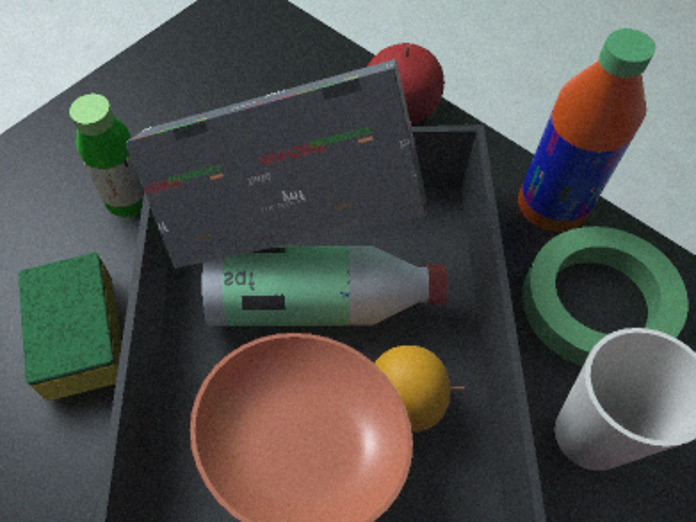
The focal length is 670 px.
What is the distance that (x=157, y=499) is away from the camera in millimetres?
452

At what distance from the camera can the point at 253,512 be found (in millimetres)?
383

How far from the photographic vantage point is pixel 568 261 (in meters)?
0.55

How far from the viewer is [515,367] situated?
0.43 m

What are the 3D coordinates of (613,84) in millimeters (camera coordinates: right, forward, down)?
(171, 463, -114)

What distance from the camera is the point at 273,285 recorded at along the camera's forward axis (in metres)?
0.48

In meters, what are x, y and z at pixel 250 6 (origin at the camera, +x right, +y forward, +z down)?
(-0.105, 0.723, -0.270)

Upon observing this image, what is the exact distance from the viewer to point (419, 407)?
441 mm

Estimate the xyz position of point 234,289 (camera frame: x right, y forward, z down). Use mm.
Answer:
(-82, 478, 21)

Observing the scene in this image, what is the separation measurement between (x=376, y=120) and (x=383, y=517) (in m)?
0.26

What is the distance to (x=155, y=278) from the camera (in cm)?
50.7

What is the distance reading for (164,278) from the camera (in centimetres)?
53.6

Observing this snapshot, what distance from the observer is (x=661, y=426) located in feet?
1.46
